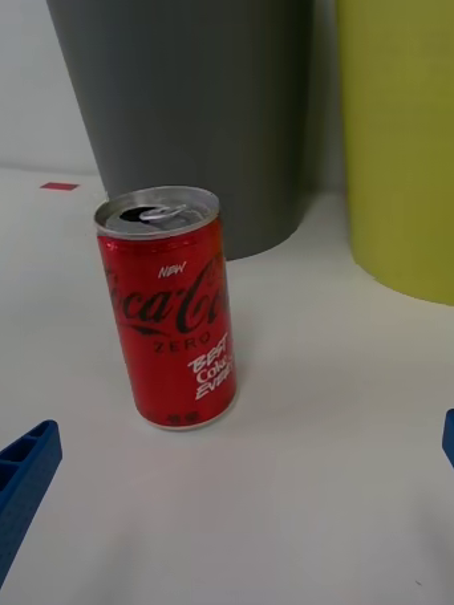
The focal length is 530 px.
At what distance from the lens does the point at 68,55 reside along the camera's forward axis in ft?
1.112

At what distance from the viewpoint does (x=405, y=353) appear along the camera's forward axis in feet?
0.938

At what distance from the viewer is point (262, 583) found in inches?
7.27

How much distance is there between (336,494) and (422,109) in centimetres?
19.6

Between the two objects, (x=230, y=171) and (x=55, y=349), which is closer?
(x=55, y=349)

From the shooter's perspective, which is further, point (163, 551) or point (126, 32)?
point (126, 32)

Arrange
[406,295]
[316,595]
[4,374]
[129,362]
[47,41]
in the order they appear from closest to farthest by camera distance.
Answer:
1. [316,595]
2. [129,362]
3. [4,374]
4. [406,295]
5. [47,41]

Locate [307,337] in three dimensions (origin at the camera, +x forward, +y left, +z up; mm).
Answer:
(306, -47, -20)

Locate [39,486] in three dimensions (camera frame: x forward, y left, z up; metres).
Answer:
(0.132, 0.046, -0.045)

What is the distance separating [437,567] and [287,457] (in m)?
0.073

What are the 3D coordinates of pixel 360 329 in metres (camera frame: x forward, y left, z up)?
(0.308, -0.079, -0.016)

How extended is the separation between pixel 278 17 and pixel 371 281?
0.595 feet

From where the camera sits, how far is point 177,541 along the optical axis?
0.201 m

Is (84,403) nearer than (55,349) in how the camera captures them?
Yes

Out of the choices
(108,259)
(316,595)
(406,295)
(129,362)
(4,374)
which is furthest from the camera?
(406,295)

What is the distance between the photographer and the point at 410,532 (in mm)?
195

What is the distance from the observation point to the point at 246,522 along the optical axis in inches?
8.10

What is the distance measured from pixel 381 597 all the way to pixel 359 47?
26.4 centimetres

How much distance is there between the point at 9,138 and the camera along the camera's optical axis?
63.5cm

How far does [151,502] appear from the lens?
218 millimetres

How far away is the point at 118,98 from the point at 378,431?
0.832 feet

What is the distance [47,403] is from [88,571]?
10.2cm

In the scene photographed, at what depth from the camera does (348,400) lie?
0.259 meters
